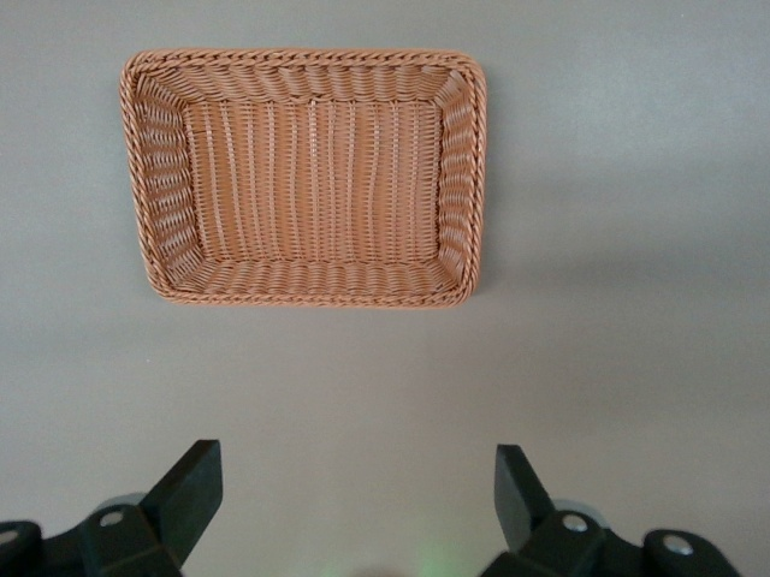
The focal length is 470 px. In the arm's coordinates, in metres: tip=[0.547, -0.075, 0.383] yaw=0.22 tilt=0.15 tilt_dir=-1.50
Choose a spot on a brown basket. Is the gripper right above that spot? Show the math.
Brown basket: pixel (303, 177)
Going straight down, the gripper lands at: (386, 272)
Offset right in the picture ≈ -0.088 m
Offset up in the picture ≈ 0.105 m
Picture right, in the arm's axes = (cos(yaw), sin(yaw)) = (cos(0.22), sin(0.22)) = (0.976, 0.218)
Picture up, in the arm's axes = (-sin(yaw), cos(yaw)) = (-0.218, 0.976)
Move = offset right * picture right + offset up * picture up = -0.088 * (0.976, 0.218) + 0.105 * (-0.218, 0.976) = (-0.109, 0.083) m
Target = tip + move = (0.547, -0.075) + (-0.109, 0.083) = (0.438, 0.008) m
Length of the move = sqrt((-0.109)^2 + 0.083^2) = 0.137 m
Lined up (within 0.02 m)? 0.137 >= 0.02, so no
